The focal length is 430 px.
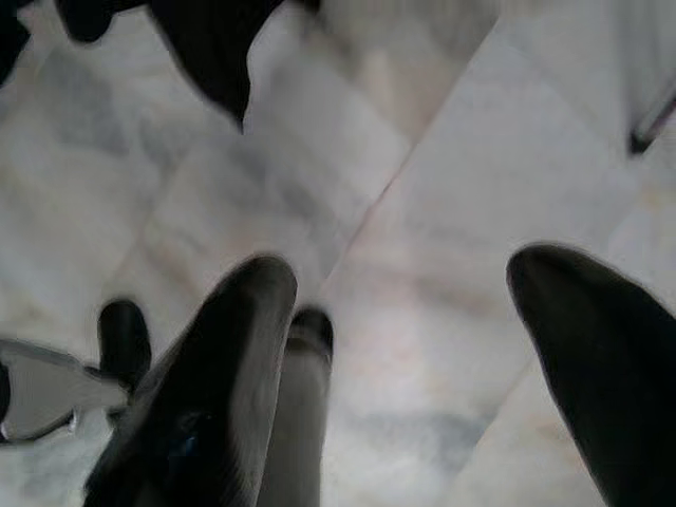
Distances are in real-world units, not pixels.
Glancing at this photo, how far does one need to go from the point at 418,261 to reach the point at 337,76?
11.49 inches

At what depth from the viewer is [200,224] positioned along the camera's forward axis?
0.623 m

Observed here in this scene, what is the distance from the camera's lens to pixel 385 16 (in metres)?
0.617

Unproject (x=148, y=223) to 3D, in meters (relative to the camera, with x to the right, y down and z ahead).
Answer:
(-0.281, -0.035, 0.624)

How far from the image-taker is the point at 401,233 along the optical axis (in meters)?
0.616

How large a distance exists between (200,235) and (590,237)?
0.569m

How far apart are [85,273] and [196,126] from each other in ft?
0.900

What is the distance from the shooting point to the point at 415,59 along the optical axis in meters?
0.616

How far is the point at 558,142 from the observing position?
0.612m

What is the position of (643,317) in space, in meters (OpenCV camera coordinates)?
(0.047, 0.011, 0.066)

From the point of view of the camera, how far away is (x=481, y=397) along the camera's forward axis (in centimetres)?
63.0

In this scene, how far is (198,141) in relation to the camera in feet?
2.029

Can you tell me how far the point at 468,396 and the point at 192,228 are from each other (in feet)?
1.558

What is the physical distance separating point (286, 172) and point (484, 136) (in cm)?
28.9

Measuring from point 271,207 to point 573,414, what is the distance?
56.6 centimetres

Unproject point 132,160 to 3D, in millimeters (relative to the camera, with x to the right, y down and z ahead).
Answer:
(-302, -127, 620)

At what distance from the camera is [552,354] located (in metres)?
0.085

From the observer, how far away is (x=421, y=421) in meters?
0.632
